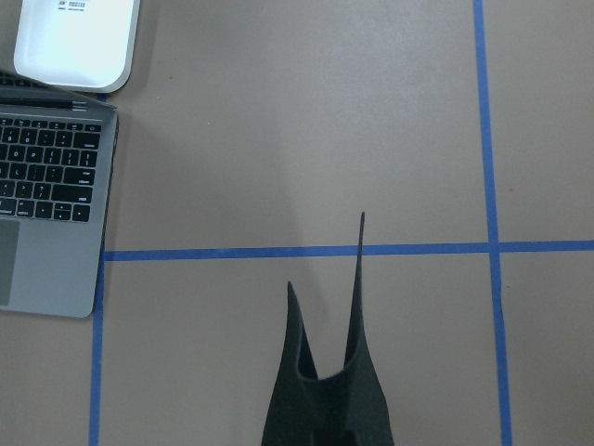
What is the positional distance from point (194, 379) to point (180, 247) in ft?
0.425

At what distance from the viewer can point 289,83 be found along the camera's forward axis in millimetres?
444

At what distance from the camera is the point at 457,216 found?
42.4 centimetres

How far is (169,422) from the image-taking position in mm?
413

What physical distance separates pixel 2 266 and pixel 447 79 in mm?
493

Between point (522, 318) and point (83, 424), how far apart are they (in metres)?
0.438

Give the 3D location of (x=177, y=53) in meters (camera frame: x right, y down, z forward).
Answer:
(-0.126, -0.177, 0.451)

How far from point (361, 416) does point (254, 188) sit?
0.332 meters

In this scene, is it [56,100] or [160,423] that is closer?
[160,423]

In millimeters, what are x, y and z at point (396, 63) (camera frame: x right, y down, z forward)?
(103, -163, 442)

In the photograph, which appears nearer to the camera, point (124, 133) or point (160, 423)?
point (160, 423)

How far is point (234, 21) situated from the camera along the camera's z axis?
45.2cm

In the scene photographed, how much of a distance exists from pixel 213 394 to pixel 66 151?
0.286 meters

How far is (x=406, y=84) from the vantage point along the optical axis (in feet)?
1.441

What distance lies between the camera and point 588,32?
437mm

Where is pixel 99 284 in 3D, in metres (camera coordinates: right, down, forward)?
(-0.199, 0.064, 0.431)

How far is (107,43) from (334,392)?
445 mm

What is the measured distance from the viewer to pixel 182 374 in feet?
1.369

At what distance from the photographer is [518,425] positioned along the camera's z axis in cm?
40.2

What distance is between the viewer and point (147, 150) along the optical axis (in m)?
0.443
